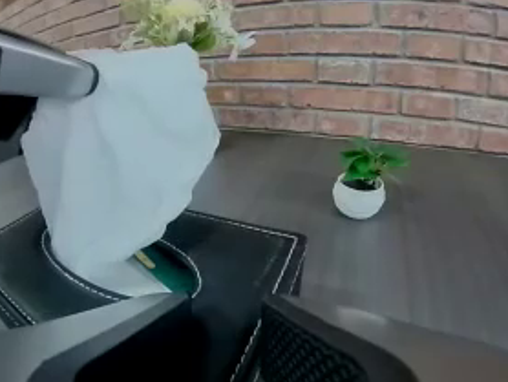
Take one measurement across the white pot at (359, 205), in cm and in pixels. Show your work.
True size ≈ 5.8 cm
Edges: (333, 195), (382, 202)
Size in pixels = √((382 − 333)² + (202 − 195)²) = 49 px
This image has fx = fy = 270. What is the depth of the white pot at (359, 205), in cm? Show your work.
Depth = focal length × true size / size in pixels = 270 × 5.8 / 49 = 32.0 cm
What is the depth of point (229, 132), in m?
0.67
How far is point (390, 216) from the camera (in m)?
0.32
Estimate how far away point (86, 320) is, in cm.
7.6
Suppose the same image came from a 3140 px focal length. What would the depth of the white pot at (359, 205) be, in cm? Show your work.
Depth = focal length × true size / size in pixels = 3140 × 5.8 / 49 = 371.7 cm
